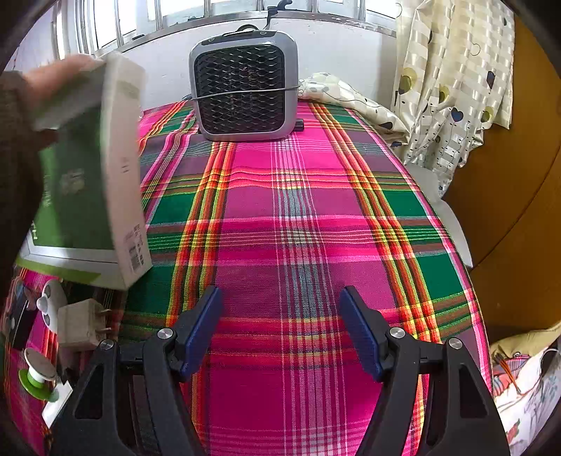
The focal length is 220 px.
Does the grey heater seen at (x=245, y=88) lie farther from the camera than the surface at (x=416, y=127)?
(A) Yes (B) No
B
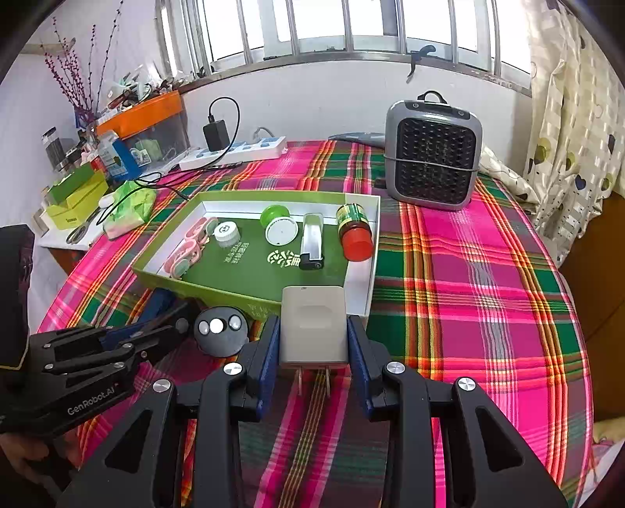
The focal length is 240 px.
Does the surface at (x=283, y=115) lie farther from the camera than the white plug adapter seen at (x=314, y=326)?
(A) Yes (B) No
A
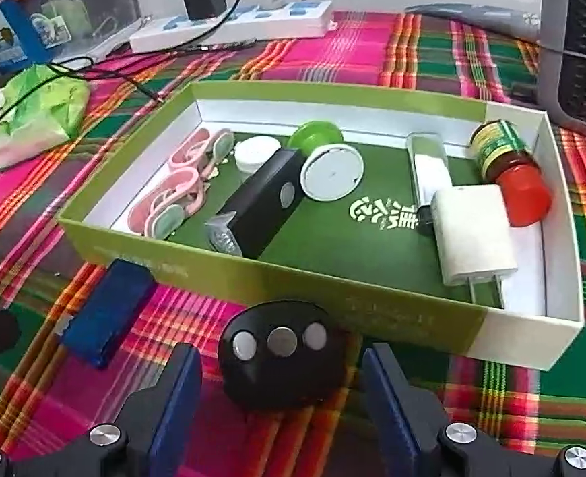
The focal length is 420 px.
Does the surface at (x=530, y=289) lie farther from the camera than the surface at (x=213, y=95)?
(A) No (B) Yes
A
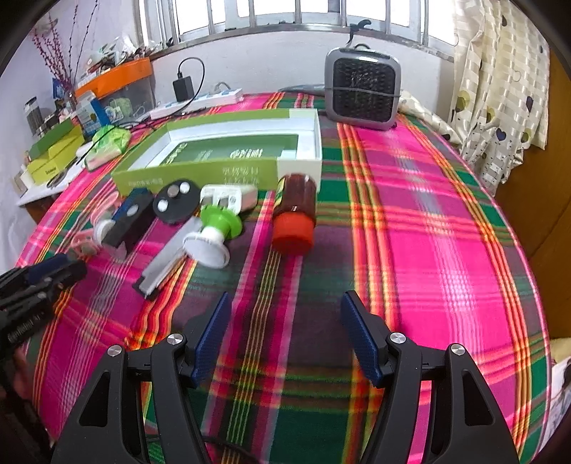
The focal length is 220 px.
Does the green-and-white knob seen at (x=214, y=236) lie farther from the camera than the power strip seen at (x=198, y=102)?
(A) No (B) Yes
A
